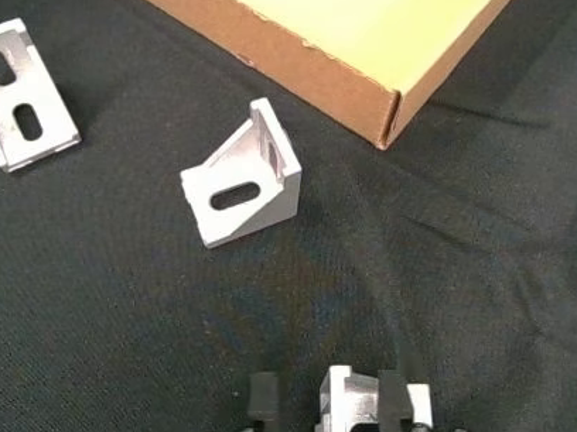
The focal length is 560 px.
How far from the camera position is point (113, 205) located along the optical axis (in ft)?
0.773

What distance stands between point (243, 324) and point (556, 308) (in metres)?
0.126

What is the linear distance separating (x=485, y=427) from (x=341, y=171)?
11.6cm

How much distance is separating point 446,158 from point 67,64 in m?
0.185

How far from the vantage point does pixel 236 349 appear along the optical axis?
21.3 centimetres

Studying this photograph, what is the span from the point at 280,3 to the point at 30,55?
0.126 m

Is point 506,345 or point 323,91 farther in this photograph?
point 323,91

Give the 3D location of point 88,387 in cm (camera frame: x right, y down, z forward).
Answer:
(-7.3, 6.3, 20.5)

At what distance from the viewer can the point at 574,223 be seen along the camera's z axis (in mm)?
242

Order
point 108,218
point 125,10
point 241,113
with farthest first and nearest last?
point 125,10
point 241,113
point 108,218

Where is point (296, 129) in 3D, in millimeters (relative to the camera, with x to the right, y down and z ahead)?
(4, -40, 255)

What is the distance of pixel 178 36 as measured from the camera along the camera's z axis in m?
0.276

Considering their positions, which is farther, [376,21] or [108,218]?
[376,21]

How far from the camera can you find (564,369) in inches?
8.49

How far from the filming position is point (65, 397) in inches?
7.97

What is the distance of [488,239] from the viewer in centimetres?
23.7

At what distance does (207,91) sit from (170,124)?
0.025 m

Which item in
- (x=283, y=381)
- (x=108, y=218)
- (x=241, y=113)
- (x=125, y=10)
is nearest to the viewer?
(x=283, y=381)

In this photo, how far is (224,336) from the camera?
0.214 m

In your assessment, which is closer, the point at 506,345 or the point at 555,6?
the point at 506,345

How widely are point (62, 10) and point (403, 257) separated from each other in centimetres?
21.0

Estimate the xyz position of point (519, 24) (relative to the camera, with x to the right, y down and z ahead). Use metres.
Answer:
(0.122, -0.101, 0.290)

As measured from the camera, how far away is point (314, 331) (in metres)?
0.217
